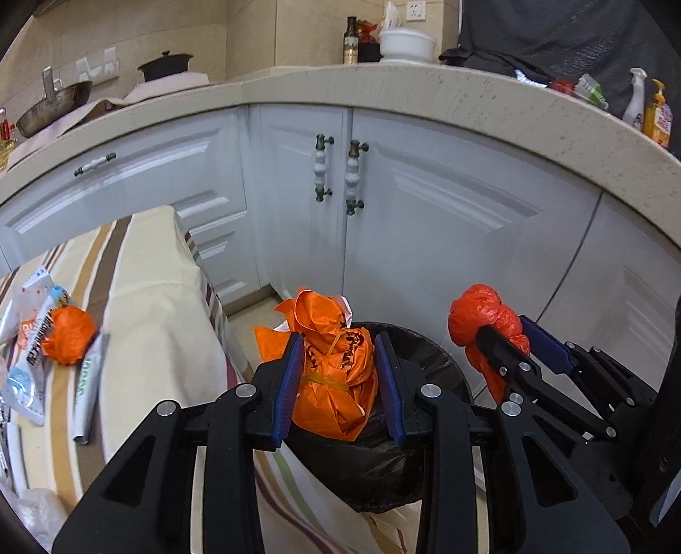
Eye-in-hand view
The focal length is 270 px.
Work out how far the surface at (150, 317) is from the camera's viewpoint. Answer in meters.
Close to 0.169 meters.

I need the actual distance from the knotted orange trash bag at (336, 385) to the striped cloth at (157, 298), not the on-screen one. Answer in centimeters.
It comes to 17.4 centimeters.

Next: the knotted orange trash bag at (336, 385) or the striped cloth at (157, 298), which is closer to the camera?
The knotted orange trash bag is in front.

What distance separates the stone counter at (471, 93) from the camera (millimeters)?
That's 184 millimeters.

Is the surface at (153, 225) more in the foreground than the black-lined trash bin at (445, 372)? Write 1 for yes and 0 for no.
1

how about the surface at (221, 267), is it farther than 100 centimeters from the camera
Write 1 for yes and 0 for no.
0

